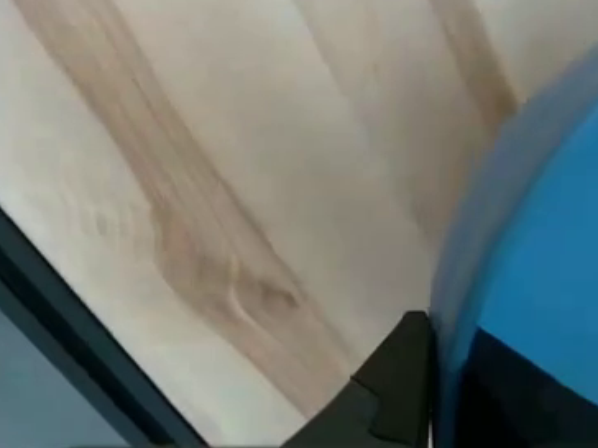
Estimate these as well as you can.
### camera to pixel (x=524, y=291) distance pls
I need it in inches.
Roughly 4 in.

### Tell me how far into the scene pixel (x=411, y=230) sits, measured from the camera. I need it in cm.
17 cm from the camera.

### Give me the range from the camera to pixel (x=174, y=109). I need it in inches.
The depth is 6 in.

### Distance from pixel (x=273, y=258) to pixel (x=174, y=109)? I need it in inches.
Approximately 2 in.

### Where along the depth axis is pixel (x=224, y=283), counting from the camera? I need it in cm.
Roughly 17 cm from the viewpoint.

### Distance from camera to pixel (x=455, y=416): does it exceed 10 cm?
no

